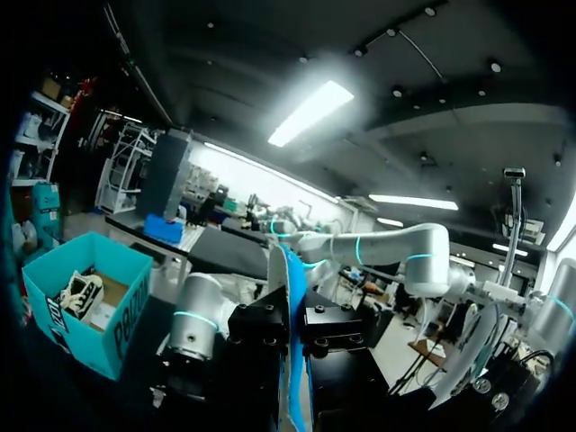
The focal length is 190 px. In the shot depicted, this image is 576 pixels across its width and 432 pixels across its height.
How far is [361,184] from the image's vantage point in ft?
14.864

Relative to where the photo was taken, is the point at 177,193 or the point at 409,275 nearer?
the point at 409,275

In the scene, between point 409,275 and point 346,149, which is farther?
point 346,149

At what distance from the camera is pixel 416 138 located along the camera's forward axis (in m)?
2.185

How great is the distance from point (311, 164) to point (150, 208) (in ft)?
13.027

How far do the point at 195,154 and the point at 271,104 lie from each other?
7.976 ft

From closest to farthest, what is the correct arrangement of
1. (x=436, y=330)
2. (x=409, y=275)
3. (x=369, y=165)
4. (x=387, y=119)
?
(x=409, y=275) → (x=387, y=119) → (x=436, y=330) → (x=369, y=165)

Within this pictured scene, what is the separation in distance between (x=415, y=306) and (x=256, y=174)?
479.7cm

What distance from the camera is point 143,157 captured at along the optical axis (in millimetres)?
2703

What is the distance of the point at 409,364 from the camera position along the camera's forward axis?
4.812 feet

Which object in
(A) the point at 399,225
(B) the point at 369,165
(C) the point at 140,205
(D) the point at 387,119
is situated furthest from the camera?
(A) the point at 399,225

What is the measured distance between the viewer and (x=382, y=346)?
74.05 inches

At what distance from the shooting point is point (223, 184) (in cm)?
420.9

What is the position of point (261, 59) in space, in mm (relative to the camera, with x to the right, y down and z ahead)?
(-394, -2000, 1696)

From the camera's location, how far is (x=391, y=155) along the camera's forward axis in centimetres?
282.3

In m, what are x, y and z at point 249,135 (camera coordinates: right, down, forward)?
(-0.980, -1.936, 3.903)

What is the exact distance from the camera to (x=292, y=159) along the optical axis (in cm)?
426.6

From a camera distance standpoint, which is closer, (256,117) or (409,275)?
(409,275)

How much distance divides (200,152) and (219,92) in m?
1.838

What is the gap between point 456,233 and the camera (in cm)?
378.8

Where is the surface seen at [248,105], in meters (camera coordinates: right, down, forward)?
(-0.767, -1.998, 2.787)

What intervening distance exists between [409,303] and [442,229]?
12.666 feet

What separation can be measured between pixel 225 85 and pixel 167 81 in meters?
1.313
